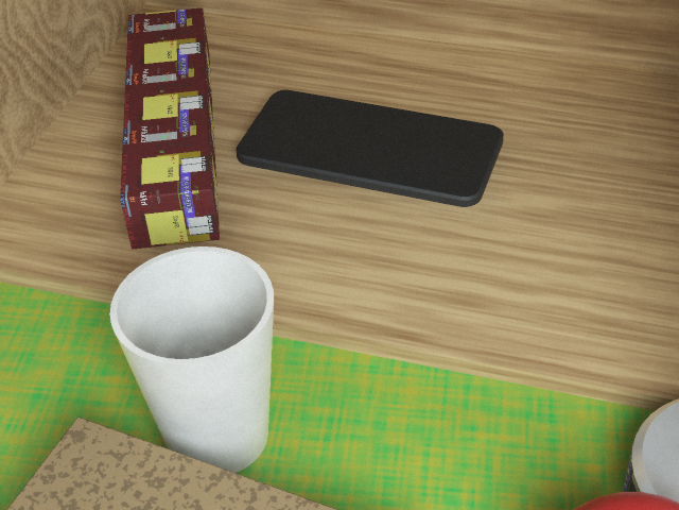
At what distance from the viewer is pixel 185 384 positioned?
466 millimetres

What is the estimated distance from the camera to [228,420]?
0.494 meters

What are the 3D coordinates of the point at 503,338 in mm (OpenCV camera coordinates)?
(85, 43, 571)

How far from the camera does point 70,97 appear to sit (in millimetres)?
744

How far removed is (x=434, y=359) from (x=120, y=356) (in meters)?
0.167

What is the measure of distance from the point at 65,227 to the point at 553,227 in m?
0.285

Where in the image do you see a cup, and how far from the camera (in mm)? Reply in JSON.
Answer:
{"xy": [198, 323], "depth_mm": 530}

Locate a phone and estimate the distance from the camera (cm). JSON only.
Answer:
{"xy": [372, 147], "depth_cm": 67.9}

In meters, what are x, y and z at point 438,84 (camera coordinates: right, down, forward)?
(0.067, -0.114, 0.739)

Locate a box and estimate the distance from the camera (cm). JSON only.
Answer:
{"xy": [169, 132], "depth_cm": 64.9}

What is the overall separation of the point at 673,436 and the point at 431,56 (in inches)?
14.14

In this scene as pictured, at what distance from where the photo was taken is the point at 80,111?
2.409 ft

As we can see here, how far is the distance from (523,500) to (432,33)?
1.238 ft

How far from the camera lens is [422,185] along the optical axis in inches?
25.60

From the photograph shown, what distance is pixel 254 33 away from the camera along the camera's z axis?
31.30 inches

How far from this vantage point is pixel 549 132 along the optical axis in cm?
69.6

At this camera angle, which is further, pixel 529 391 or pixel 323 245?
pixel 323 245

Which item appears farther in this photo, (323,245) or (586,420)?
(323,245)

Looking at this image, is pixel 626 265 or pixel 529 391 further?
pixel 626 265

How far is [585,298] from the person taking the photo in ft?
1.933
